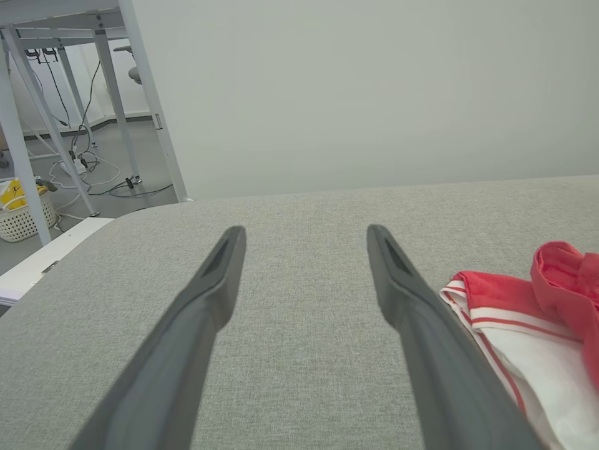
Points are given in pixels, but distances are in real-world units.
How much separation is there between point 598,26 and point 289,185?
67.1 centimetres

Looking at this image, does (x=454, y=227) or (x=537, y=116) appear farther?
(x=537, y=116)

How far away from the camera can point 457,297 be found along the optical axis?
26.3cm

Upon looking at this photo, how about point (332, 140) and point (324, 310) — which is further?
point (332, 140)

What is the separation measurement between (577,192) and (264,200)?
444mm

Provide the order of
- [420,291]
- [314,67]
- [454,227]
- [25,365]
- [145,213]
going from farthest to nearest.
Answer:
[314,67] → [145,213] → [454,227] → [25,365] → [420,291]

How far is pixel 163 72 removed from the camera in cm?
62.0

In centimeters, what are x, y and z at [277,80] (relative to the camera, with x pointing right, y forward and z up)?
(-4.5, 61.3, 29.9)

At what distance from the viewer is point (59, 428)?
0.681 feet

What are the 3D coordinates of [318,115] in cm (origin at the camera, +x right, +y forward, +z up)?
(4.2, 64.7, 23.7)

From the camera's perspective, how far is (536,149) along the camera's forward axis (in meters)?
0.65

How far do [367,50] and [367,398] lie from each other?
0.59 m

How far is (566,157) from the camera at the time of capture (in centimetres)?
65.8

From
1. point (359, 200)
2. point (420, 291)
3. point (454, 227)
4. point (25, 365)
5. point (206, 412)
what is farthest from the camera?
point (359, 200)

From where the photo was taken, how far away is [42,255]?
30.23 inches

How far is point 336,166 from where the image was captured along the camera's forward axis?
709mm

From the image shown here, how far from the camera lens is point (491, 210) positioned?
15.00 inches

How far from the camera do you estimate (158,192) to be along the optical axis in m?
1.50

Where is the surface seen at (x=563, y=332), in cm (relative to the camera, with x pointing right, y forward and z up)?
(18.9, 21.5, -7.7)

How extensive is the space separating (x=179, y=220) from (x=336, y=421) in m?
0.34

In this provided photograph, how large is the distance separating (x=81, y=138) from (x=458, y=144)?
8.621 ft

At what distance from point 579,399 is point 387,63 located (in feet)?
1.91

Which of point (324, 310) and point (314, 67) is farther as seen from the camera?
point (314, 67)
